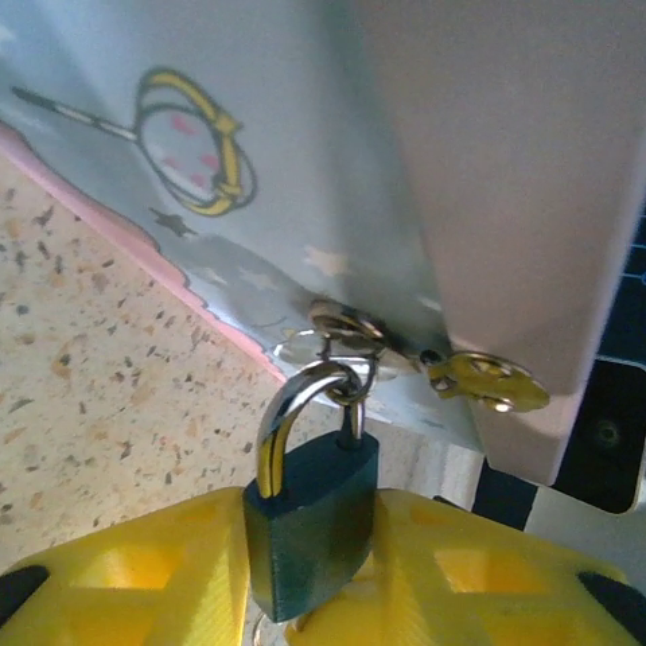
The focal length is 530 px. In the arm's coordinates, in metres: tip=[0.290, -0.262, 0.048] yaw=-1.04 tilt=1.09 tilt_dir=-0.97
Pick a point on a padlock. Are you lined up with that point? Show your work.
Padlock: at (311, 518)
Where the gripper would land if lowered straight down: (153, 451)
Gap right in the picture ≈ -0.008 m, after correcting for the viewing angle (in raw pixels, the point is right of the landing spot)
Gap up in the picture ≈ 0.007 m, after correcting for the viewing angle (in raw pixels, the point is below the landing spot)
Picture right, in the arm's axes = (cos(yaw), sin(yaw)) = (cos(-1.04), sin(-1.04)) = (0.506, -0.862)
Picture up, in the arm's axes = (-sin(yaw), cos(yaw)) = (0.862, 0.506)
Move = gap right × picture right + gap up × picture up = -0.008 × (0.506, -0.862) + 0.007 × (0.862, 0.506) = (0.002, 0.010) m
New position = tip + move = (0.290, -0.262) + (0.002, 0.010) = (0.292, -0.252) m
Length of the move = √(0.002² + 0.010²) = 0.010 m
Lined up (within 0.02 m)? 0.010 < 0.02, so yes
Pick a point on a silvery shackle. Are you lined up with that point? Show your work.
Silvery shackle: at (281, 420)
Where the gripper would land if lowered straight down: (153, 451)
Gap right in the picture ≈ -0.007 m, after correcting for the viewing angle (in raw pixels, the point is right of the landing spot)
Gap up in the picture ≈ 0.023 m
Picture right, in the arm's axes = (cos(yaw), sin(yaw)) = (cos(-1.04), sin(-1.04)) = (0.506, -0.862)
Picture up, in the arm's axes = (-sin(yaw), cos(yaw)) = (0.862, 0.506)
Move = gap right × picture right + gap up × picture up = -0.007 × (0.506, -0.862) + 0.023 × (0.862, 0.506) = (0.016, 0.018) m
New position = tip + move = (0.290, -0.262) + (0.016, 0.018) = (0.306, -0.244) m
Length of the move = √(0.016² + 0.018²) = 0.024 m
Lined up (within 0.02 m)? 0.024 ≥ 0.02, so no
